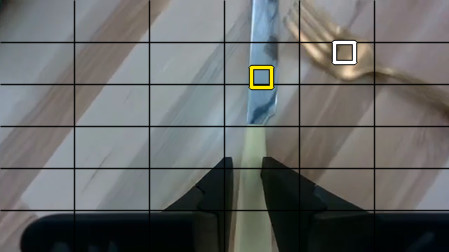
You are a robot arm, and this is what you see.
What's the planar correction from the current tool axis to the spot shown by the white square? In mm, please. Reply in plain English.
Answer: Go 55 mm right and 52 mm up.
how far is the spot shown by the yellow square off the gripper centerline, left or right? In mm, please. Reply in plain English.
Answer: Around 9 mm right.
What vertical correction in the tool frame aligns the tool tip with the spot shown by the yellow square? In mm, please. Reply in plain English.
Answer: A correction of 39 mm up.
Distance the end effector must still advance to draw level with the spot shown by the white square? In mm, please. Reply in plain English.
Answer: About 35 mm.
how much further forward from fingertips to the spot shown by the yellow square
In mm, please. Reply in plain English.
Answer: Around 32 mm to go.
